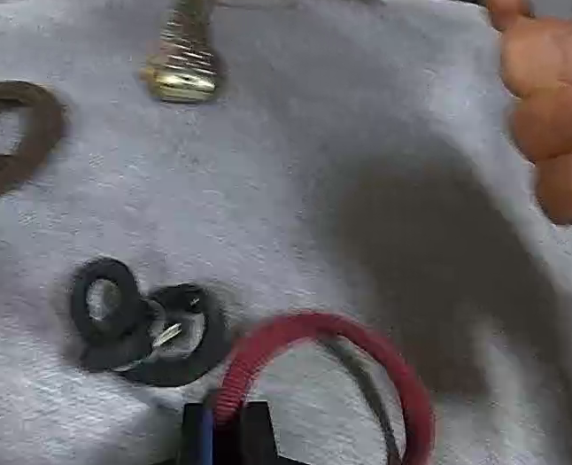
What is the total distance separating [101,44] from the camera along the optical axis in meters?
0.195

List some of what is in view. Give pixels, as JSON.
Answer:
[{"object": "metal watch band", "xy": [185, 44]}, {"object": "red bangle", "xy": [404, 390]}]

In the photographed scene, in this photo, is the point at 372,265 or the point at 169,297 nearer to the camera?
the point at 169,297

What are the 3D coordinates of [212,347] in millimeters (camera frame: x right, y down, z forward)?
(-18, 28, 129)

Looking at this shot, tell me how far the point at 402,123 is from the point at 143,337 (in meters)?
0.134

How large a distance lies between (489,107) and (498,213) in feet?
0.210

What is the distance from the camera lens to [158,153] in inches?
6.61

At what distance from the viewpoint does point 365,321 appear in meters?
0.151

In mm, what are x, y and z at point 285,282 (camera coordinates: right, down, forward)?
(0, 14, 151)

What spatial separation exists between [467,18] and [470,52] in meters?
0.046

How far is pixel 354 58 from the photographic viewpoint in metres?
0.226

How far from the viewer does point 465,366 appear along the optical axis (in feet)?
0.499

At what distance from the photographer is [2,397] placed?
0.112 m

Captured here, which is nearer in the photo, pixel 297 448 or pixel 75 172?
pixel 297 448

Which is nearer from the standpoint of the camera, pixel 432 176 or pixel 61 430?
pixel 61 430

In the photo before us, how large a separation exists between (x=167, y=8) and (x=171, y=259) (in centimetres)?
12.8

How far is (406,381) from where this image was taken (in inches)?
5.40

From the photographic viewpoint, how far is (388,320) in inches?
6.03
